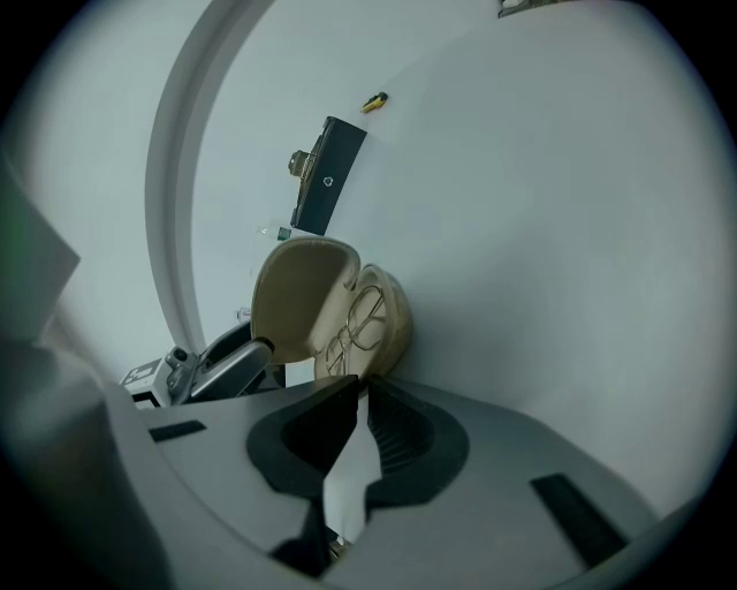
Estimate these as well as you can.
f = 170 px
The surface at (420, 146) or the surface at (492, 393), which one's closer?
the surface at (492, 393)
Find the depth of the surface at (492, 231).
76 millimeters
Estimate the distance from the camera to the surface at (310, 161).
314 millimeters
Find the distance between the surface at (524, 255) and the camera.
62 millimeters
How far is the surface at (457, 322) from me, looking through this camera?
88 millimeters
